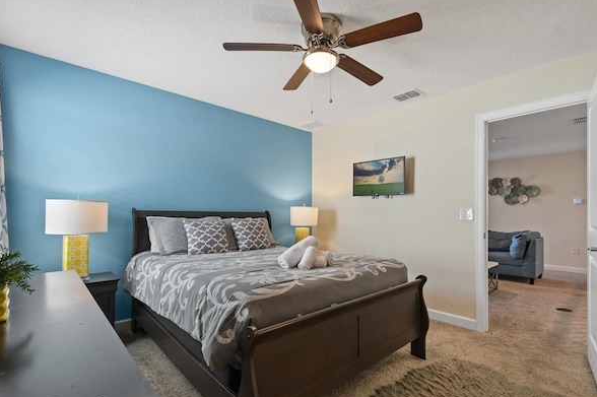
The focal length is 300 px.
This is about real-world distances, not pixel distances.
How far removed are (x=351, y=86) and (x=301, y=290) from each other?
2346 mm

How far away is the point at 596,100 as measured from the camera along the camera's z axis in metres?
2.09

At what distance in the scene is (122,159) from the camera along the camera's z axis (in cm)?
315

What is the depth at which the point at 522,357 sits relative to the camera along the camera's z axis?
2387mm

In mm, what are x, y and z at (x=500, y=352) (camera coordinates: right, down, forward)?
(1723, 1320, 2484)

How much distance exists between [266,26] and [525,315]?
159 inches

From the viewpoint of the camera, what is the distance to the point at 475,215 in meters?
3.04

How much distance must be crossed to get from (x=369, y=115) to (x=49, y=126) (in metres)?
3.51

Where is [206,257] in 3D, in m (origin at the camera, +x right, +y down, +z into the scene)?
(-0.83, 0.54, 2.75)

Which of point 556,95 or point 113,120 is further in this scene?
point 113,120

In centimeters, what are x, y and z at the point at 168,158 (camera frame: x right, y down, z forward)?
(-148, -45, 347)

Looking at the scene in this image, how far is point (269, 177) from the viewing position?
4.43 metres

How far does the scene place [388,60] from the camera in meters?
2.64

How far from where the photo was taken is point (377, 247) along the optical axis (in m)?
3.95

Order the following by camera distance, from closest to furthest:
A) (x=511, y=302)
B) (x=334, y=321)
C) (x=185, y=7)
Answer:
1. (x=334, y=321)
2. (x=185, y=7)
3. (x=511, y=302)

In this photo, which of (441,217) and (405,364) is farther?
(441,217)

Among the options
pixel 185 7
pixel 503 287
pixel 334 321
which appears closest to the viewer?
pixel 334 321

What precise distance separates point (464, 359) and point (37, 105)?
424cm

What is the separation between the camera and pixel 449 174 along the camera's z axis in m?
3.29

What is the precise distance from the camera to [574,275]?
5537 mm

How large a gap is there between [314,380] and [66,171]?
111 inches

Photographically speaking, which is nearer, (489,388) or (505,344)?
(489,388)

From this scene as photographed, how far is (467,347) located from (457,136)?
212cm
